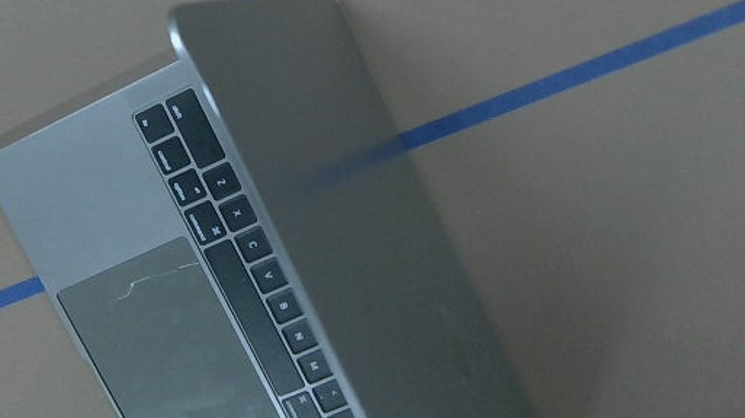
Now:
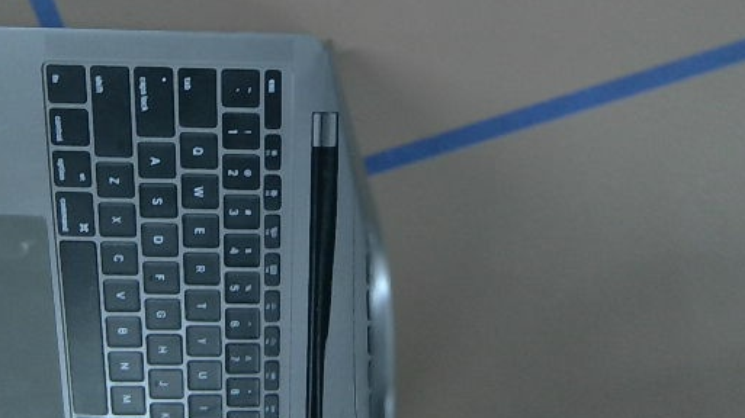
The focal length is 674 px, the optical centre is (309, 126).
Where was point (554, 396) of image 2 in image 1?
[716, 314]
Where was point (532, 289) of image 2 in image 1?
[686, 206]
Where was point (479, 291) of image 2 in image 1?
[635, 210]
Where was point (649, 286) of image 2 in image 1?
out of view
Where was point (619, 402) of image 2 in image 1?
out of view
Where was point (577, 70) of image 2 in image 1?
out of view
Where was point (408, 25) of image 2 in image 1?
out of view
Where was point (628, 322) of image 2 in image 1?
out of view
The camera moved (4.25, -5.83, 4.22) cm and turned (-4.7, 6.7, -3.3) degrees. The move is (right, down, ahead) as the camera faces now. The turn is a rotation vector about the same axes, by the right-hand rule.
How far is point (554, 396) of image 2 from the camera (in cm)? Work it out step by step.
Same point in image 1: (716, 314)
Lens distortion: small
Without the rotation = (716, 314) rotated by (4.7, -6.7, 3.3) degrees = (600, 265)
Parallax in y = 265 - 396 = -131 px
Pixels from centre = 265 - 126 = 139 px
Depth = (focal length * move down - pixels from centre * move ahead) / parallax = (674 * (-5.83) - 139 * 4.22) / (-131) = (-3929.42 - 586.58) / (-131) = -4516 / (-131) = 34.5 cm
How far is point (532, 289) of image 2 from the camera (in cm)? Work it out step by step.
Same point in image 1: (686, 206)
Lens distortion: small
Without the rotation = (686, 206) rotated by (4.7, -6.7, 3.3) degrees = (583, 165)
Parallax in y = 165 - 289 = -124 px
Pixels from centre = 165 - 126 = 39 px
Depth = (focal length * move down - pixels from centre * move ahead) / parallax = (674 * (-5.83) - 39 * 4.22) / (-124) = (-3929.42 - 164.58) / (-124) = -4094 / (-124) = 33.0 cm
